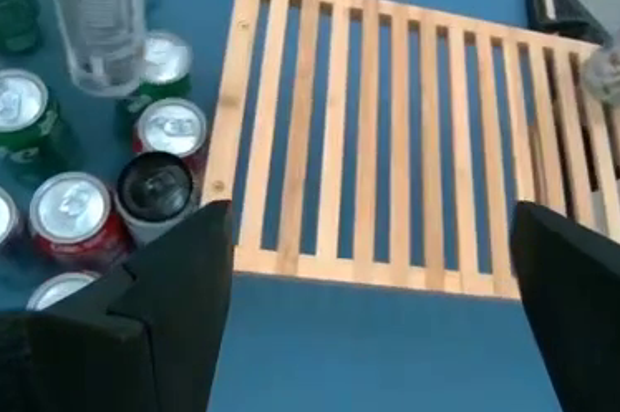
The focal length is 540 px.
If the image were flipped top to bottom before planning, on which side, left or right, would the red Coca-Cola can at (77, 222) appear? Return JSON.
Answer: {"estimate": "left"}
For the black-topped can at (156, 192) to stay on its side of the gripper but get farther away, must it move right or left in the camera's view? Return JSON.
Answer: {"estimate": "left"}
